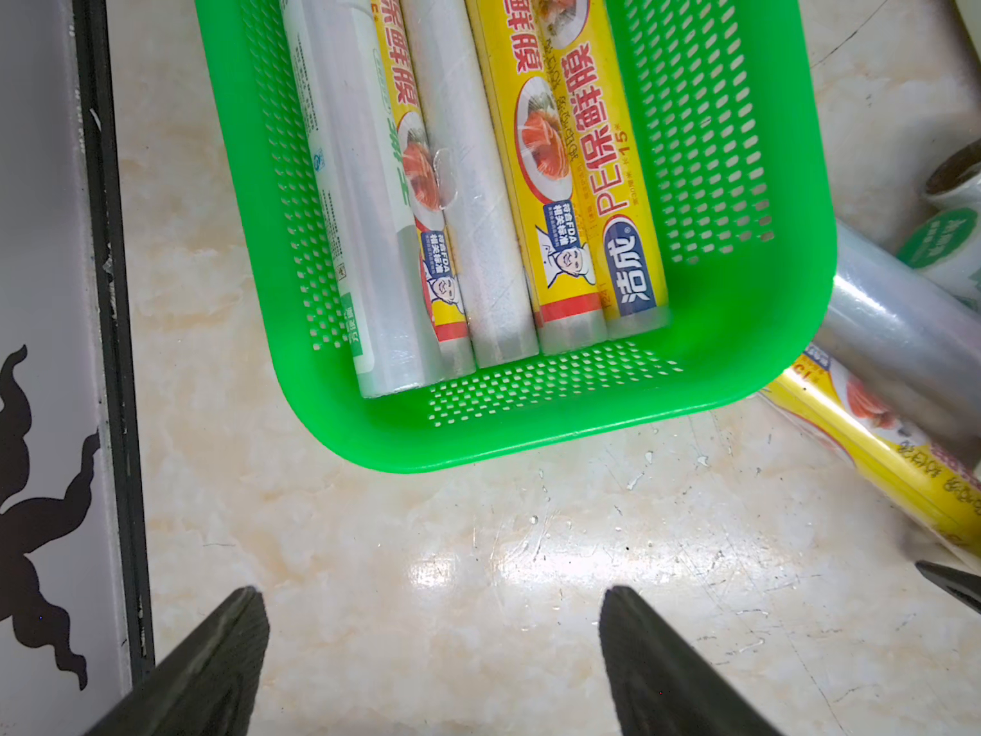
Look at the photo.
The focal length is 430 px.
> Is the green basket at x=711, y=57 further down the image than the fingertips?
no
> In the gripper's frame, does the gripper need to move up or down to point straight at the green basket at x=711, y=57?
up
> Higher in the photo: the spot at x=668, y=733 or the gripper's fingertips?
the gripper's fingertips
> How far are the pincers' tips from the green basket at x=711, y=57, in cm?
28.0
